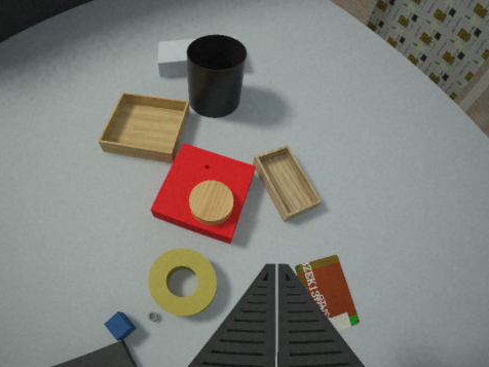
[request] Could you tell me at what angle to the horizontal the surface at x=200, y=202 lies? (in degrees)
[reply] 0
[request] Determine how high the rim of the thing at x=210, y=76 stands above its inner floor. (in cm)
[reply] 8.4
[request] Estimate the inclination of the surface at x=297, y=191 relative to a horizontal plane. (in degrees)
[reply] 0
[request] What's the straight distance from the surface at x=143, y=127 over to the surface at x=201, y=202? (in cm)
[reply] 15.1
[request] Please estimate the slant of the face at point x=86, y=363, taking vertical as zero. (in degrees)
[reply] 90
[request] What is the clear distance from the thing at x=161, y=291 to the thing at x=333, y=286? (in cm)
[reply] 8.7
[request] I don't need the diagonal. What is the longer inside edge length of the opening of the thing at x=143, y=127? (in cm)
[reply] 9.4
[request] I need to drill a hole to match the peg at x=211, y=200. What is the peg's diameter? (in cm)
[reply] 4.6
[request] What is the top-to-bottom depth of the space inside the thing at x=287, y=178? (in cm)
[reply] 1.5
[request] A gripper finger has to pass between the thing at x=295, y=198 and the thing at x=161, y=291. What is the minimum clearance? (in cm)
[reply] 9.8
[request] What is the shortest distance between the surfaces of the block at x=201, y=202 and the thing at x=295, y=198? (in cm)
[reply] 0.6
